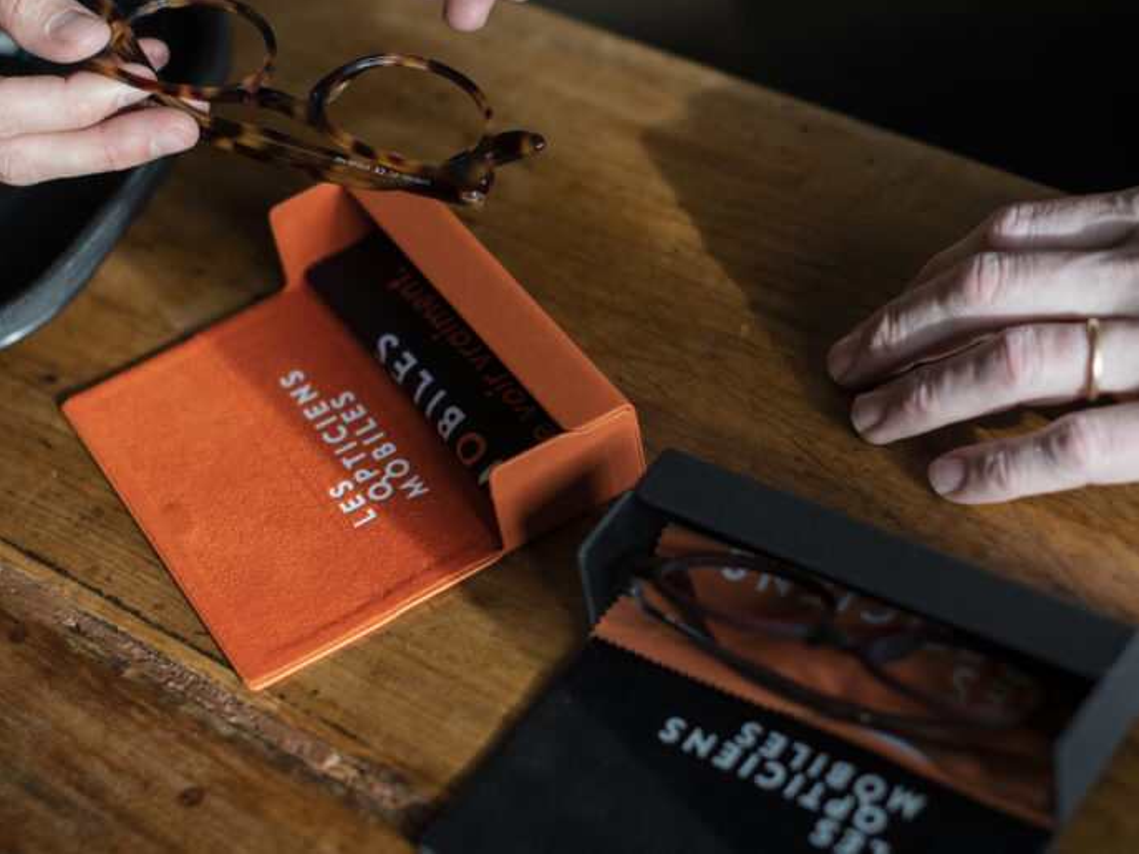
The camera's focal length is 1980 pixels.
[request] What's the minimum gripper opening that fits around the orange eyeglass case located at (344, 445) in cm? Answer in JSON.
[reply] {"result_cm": 14.5}
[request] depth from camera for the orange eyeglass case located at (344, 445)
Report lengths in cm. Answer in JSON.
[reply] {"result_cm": 61.3}
